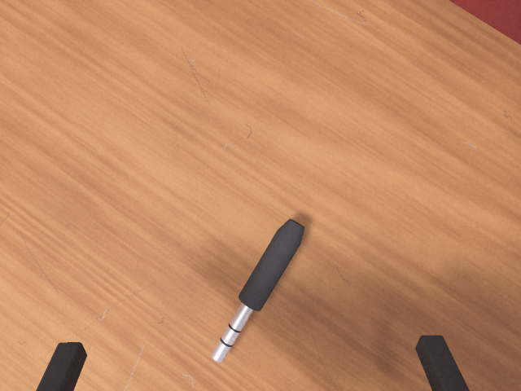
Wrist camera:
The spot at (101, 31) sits 6.1 in from the gripper's fingertips.
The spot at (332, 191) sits 3.0 in from the gripper's fingertips.
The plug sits 1.7 in from the gripper's fingertips.
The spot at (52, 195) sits 4.9 in from the gripper's fingertips.
